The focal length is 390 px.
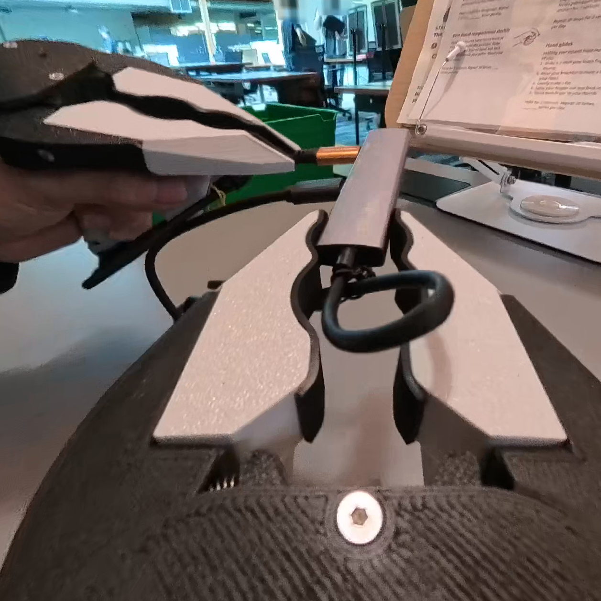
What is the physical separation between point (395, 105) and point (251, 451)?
0.423 metres

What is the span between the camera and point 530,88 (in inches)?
11.09

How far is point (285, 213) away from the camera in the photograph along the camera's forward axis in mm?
488

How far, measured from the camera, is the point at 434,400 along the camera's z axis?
0.068 metres

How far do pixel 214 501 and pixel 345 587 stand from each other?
0.065 ft

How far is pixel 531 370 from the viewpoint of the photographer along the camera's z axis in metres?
0.070

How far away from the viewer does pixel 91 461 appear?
0.069m

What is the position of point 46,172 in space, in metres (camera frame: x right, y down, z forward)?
(-0.115, -0.062, 0.193)

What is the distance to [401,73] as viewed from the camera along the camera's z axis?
0.389 m

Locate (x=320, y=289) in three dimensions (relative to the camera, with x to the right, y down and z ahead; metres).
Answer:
(0.007, -0.004, 0.111)

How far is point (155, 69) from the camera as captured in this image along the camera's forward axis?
0.204m

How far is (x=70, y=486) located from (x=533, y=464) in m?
0.069

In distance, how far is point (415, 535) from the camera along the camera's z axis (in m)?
0.051

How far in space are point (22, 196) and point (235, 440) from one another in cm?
19.6

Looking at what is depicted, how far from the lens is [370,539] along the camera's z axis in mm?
52

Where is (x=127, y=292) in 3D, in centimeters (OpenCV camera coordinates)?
(-14.3, -1.2, 36.2)
